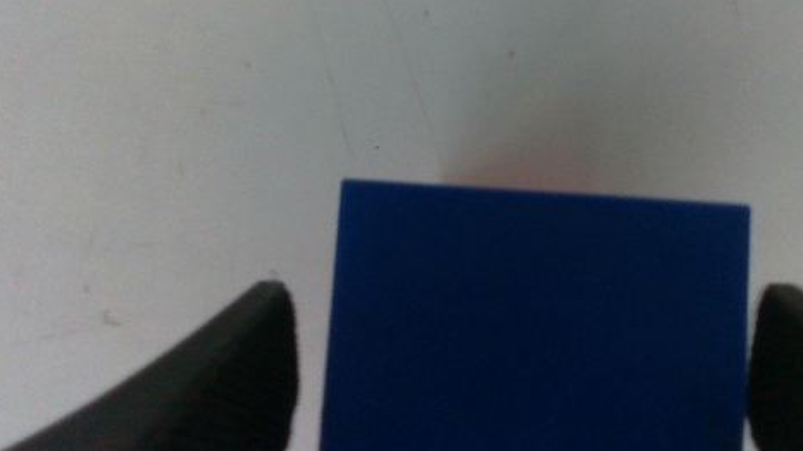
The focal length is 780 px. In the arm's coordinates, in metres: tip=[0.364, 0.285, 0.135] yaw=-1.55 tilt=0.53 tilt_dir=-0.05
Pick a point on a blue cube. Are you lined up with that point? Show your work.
Blue cube: pixel (536, 322)
Going straight down, the gripper lands at: (512, 355)
Offset right in the picture ≈ 0.002 m
Offset up in the picture ≈ 0.005 m
Picture right, in the arm's axes = (cos(yaw), sin(yaw)) = (cos(-1.55), sin(-1.55)) = (0.021, -1.000)
Picture up, in the arm's axes = (-sin(yaw), cos(yaw)) = (1.000, 0.021)
Move = offset right × picture right + offset up × picture up = 0.002 × (0.021, -1.000) + 0.005 × (1.000, 0.021) = (0.005, -0.002) m
New position = tip + move = (0.364, 0.285) + (0.005, -0.002) = (0.369, 0.283) m
Length of the move = √(0.005² + (-0.002)²) = 0.005 m
Lined up (within 0.02 m)? 0.005 < 0.02, so yes
